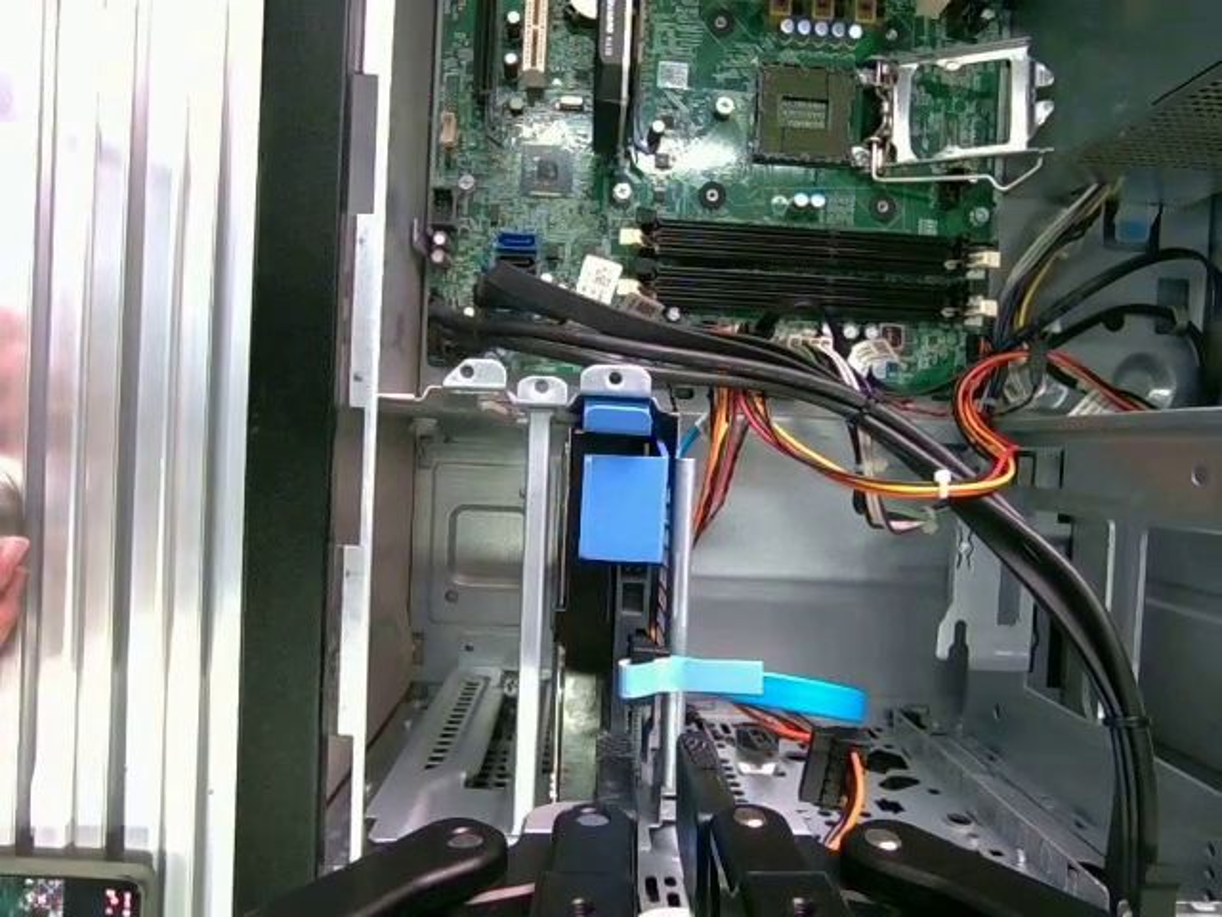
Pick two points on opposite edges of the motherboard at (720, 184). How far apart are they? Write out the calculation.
Real span ~ 24.3 cm
Opposite edges: (432, 170), (992, 198)
Span in pixels = sqrt((992 - 432)**2 + (198 - 170)**2) = 561 px
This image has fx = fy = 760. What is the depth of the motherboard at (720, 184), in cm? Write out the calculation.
Distance from the camera = focal length * real span / span in pixels = 760 * 24.3 / 561 = 32.9 cm
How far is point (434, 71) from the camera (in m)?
0.322
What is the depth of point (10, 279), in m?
0.333
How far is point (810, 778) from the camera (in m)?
0.198
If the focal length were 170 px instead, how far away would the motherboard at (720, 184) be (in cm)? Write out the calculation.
Distance from the camera = focal length * real span / span in pixels = 170 * 24.3 / 561 = 7.4 cm
